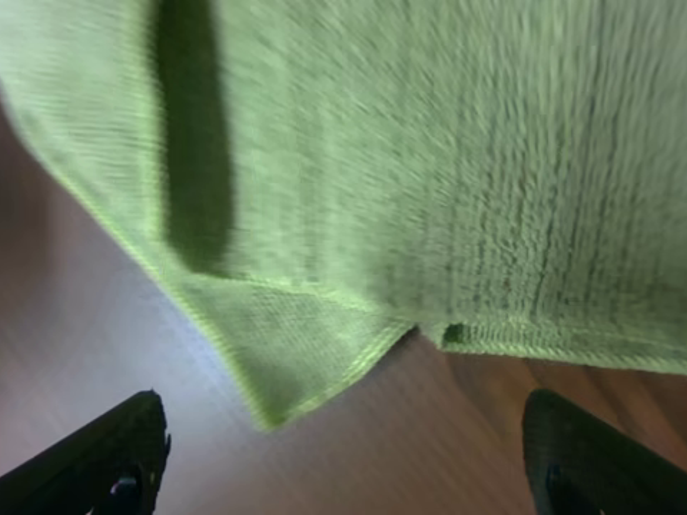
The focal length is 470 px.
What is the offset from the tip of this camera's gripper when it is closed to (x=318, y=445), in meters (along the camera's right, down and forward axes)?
(-0.008, 0.038, 0.084)

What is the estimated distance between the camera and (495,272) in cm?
14.8

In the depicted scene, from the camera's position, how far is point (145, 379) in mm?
200

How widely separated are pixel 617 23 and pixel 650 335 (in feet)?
0.295

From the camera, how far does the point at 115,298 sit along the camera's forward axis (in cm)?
19.7

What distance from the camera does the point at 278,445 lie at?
18.5 cm

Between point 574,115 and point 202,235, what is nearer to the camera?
point 574,115

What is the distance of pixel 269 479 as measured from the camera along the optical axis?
7.44 inches

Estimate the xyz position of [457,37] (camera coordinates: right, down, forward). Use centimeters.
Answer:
(3.4, -6.6, 13.8)

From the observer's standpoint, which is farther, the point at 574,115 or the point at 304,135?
the point at 304,135

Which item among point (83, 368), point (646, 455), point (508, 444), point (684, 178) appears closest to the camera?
point (646, 455)

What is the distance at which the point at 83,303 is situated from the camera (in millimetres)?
203

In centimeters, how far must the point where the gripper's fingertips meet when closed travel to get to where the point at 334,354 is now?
7.2

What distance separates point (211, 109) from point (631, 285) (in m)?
0.148

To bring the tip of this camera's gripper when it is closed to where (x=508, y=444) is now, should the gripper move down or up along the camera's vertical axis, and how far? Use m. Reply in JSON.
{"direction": "down", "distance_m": 0.028}

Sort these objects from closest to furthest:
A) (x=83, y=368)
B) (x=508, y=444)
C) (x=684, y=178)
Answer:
(x=684, y=178) → (x=508, y=444) → (x=83, y=368)

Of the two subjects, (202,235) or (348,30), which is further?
(202,235)

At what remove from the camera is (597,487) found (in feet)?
0.231

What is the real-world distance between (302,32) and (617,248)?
0.118m

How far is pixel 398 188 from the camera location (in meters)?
0.150

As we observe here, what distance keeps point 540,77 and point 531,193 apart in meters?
0.034

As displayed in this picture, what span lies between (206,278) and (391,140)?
0.276 feet

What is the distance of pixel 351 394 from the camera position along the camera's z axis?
6.73 inches

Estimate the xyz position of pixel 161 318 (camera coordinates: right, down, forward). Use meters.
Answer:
(-0.076, 0.025, 0.192)

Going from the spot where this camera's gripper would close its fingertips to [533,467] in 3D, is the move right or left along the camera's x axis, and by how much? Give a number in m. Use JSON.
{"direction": "right", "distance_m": 0.039}

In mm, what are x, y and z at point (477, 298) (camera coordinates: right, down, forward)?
(43, 13, 151)

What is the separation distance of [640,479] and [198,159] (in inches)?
6.12
